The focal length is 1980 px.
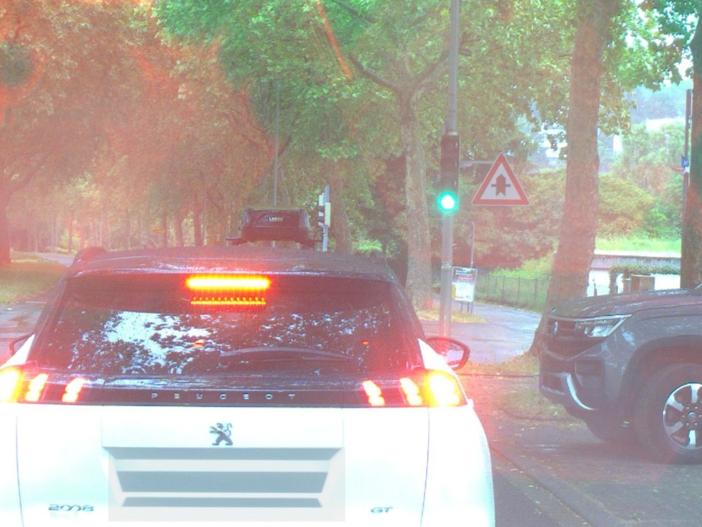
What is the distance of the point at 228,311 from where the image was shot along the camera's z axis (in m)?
6.00

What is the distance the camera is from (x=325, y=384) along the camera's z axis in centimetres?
598

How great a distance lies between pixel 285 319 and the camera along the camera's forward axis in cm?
599

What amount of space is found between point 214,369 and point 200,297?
0.32 metres

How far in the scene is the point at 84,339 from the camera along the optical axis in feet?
19.6

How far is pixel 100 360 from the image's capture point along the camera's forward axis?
19.9 feet

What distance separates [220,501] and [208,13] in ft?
150

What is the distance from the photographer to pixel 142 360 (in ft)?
19.7

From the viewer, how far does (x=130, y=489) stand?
5.96 metres

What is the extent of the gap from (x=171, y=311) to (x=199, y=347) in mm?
141

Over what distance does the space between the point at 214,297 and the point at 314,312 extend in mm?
506

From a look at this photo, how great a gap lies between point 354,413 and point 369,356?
0.18 meters

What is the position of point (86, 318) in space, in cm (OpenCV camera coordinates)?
(-80, 16, 601)

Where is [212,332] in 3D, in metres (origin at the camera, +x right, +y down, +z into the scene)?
(-0.42, 0.21, 5.98)

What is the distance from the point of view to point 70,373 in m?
6.03

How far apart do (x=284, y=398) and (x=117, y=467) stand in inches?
21.3

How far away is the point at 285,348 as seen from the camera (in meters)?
6.00

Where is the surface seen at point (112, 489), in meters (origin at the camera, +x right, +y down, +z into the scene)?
(-0.71, 0.67, 5.93)
